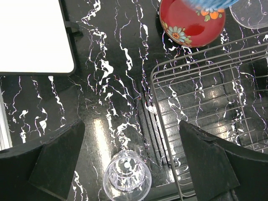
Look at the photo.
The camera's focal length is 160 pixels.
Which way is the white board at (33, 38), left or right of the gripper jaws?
Looks like left.
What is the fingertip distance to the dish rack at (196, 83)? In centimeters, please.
28.8 centimeters from the fingertips.
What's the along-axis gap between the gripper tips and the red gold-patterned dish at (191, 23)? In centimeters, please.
31.2 centimeters ahead.
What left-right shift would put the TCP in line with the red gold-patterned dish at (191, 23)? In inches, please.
About 5.3 inches to the right, I think.
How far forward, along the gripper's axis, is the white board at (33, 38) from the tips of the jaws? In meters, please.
0.187 meters along the approach axis.
